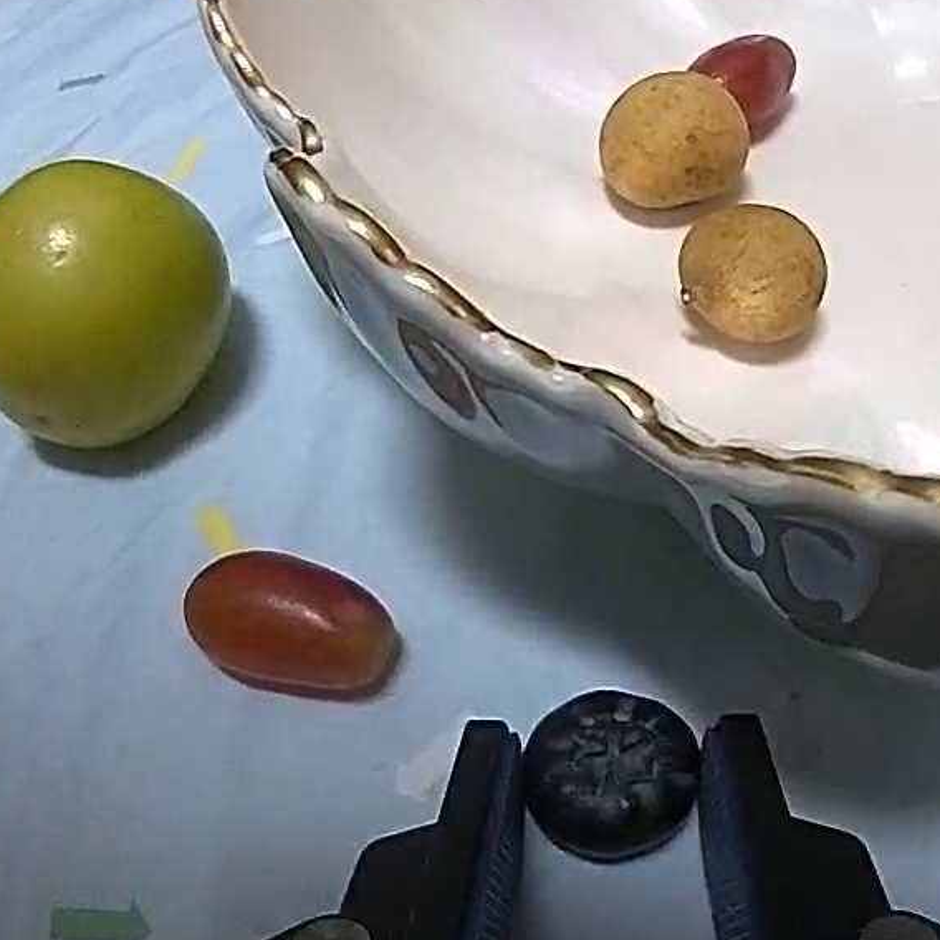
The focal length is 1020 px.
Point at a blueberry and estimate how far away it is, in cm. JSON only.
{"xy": [614, 763], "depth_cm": 11.8}
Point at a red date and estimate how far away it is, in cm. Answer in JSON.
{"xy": [275, 623], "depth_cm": 13.1}
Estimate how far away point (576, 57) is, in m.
0.212
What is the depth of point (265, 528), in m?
0.154
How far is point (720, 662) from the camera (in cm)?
13.8
